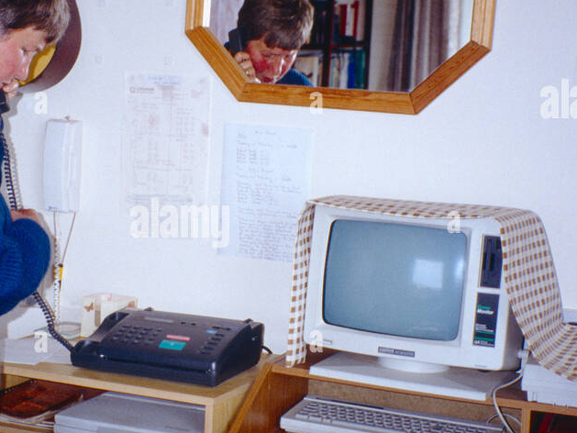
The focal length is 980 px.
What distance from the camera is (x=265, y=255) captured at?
247 cm

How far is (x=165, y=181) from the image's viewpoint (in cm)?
253

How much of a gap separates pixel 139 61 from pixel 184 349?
0.84 metres

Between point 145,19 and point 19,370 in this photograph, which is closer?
point 19,370

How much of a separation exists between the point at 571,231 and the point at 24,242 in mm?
1251

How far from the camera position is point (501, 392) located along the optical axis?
2065mm

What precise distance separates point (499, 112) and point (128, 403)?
42.2 inches

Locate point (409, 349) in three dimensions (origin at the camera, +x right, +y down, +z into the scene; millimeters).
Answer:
(252, 279, 2082)

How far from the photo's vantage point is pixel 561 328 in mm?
2105

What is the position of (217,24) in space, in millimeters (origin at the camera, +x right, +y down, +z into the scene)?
(-178, -480, 2472)

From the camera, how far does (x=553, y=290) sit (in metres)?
2.18

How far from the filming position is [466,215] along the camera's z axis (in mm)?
2065

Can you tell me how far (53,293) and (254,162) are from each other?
2.18ft

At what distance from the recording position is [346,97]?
237 centimetres

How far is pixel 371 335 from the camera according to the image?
6.92 ft

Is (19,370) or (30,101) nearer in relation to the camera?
(19,370)

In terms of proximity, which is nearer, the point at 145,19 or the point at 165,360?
the point at 165,360

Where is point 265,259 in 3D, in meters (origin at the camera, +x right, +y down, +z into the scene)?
(-0.06, 0.11, 2.47)

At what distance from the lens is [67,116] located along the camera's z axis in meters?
2.60

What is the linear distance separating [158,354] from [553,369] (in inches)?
31.2

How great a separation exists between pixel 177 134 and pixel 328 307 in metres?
0.65
